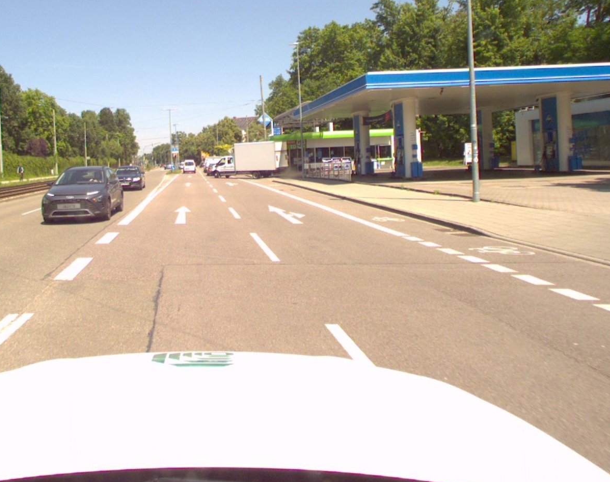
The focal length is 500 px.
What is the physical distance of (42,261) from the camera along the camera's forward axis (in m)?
7.21

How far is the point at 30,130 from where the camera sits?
222ft

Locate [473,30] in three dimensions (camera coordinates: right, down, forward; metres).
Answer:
(4.93, -6.33, 16.10)

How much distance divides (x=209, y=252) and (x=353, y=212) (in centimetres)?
805

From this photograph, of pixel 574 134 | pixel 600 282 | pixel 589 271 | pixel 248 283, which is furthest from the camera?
pixel 574 134

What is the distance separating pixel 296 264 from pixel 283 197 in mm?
13772

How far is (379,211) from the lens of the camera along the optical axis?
16296 millimetres

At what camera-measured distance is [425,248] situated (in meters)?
9.55

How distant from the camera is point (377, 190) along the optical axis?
22562mm

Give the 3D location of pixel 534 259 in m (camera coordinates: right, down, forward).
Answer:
(3.34, 0.19, 8.90)

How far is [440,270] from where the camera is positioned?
7.70 meters

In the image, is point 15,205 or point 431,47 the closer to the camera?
point 15,205

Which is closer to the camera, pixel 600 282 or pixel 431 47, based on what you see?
pixel 600 282

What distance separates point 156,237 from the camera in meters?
9.81

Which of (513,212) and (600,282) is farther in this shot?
(513,212)

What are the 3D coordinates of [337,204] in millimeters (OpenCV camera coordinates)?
(956, -1300, 18443)

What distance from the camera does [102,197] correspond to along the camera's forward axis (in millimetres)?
12362

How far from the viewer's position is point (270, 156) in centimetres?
4525

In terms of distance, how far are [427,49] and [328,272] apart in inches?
2227

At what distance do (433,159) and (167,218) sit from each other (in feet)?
164

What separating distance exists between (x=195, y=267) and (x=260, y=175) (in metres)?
39.8

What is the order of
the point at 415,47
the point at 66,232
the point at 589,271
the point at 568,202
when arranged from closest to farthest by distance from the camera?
the point at 589,271, the point at 66,232, the point at 568,202, the point at 415,47

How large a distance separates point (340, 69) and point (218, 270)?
77230 mm
